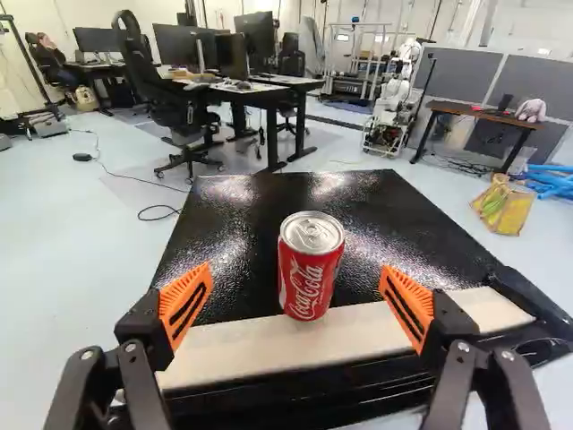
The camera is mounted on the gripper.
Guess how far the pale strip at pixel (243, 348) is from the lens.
Looks like 20.2 centimetres.
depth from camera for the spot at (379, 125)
Estimated at 268.9 centimetres.
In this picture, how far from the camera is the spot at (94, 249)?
The depth is 130.5 centimetres.
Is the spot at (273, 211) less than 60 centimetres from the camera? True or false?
True
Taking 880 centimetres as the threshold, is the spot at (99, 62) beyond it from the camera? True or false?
False
